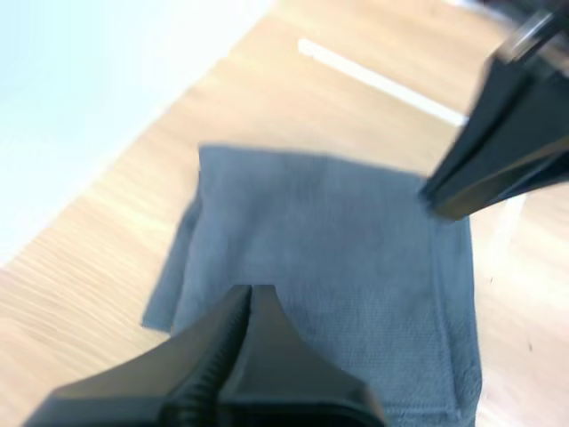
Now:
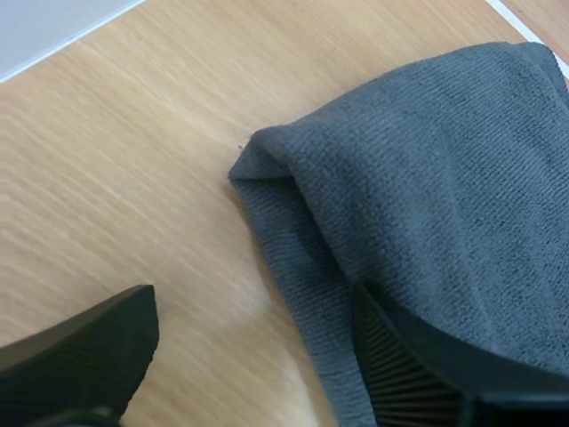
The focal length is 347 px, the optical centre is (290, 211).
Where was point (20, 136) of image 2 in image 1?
out of view
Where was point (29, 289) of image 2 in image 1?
out of view
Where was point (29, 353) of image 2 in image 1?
on the gripper
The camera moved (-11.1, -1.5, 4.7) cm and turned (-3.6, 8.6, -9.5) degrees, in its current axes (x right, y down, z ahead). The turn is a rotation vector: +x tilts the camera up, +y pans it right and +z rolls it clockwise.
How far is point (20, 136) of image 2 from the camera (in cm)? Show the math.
Match in image 1: out of view, so can't triangulate
Estimated depth ≈ 12.6 cm
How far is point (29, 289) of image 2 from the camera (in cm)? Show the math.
Match in image 1: out of view, so can't triangulate
Estimated depth ≈ 11.4 cm
